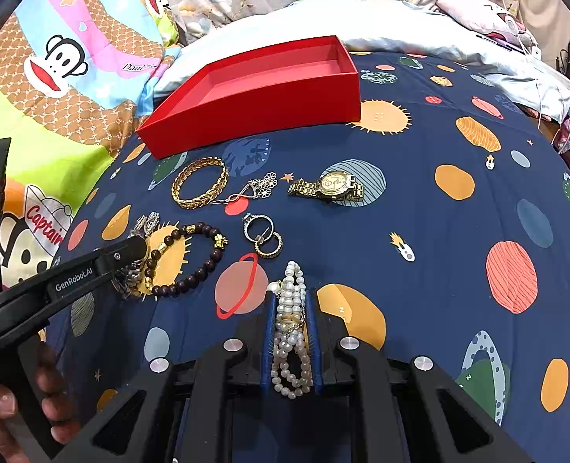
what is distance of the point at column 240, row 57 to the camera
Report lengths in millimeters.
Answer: Approx. 344 mm.
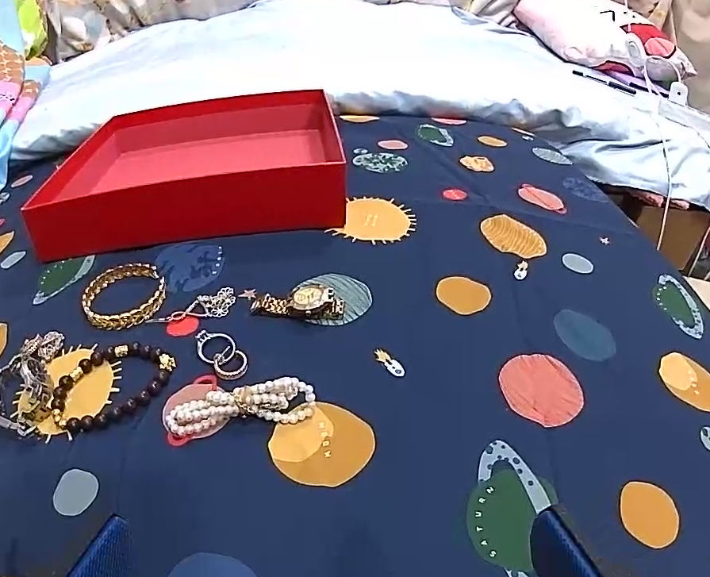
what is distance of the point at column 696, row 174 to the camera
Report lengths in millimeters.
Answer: Approx. 629 mm.
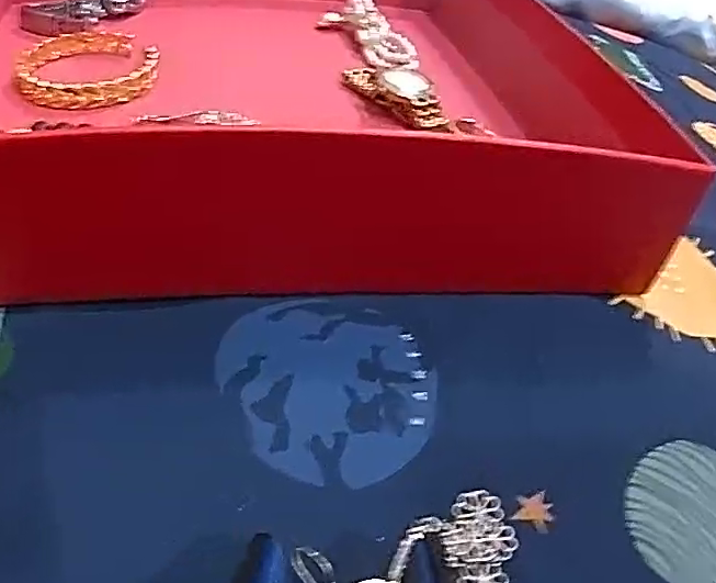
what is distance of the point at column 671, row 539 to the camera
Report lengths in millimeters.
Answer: Approx. 143 mm.
